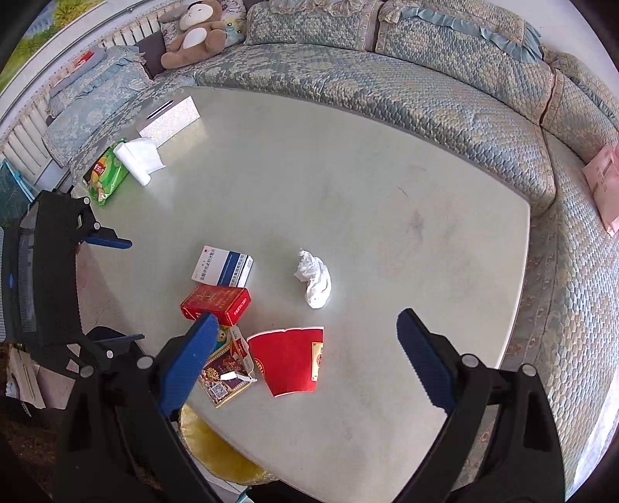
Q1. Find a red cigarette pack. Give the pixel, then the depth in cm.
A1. (217, 304), 28.2 cm

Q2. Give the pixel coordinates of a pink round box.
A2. Not found.

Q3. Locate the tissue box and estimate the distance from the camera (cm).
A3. (170, 120), 52.6 cm

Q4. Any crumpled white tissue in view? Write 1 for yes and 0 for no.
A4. 1

